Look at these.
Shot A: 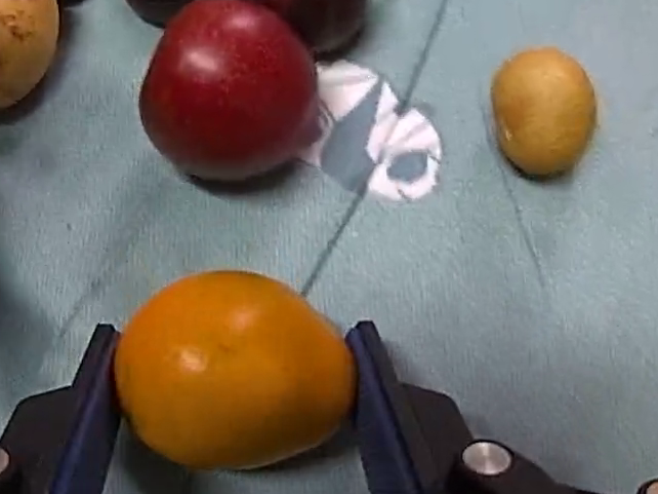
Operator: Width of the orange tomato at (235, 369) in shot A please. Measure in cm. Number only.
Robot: 4.1
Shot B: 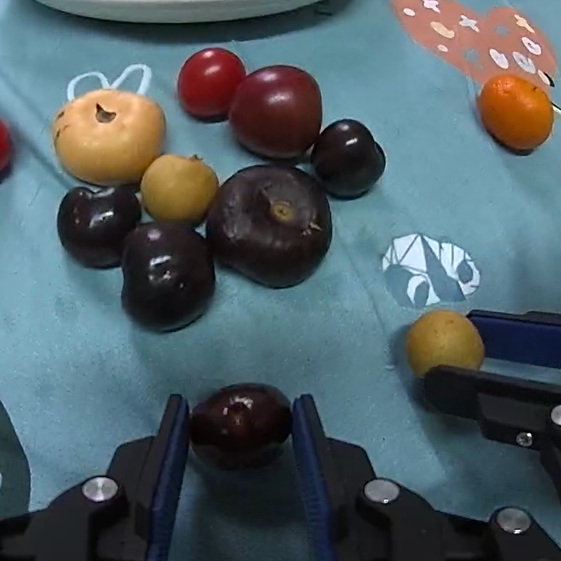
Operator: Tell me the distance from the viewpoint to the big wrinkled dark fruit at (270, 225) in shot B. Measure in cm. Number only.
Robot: 14.9
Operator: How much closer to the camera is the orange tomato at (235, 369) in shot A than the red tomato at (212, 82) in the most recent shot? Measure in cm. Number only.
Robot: 7.6
